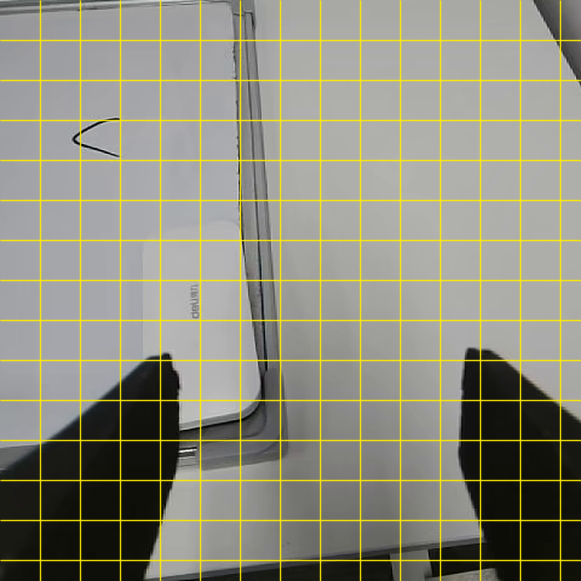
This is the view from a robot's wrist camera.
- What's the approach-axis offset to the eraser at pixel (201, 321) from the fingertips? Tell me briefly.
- Looks like 8.1 inches.
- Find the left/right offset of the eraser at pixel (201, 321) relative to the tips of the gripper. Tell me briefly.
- Should be 2.5 inches left.
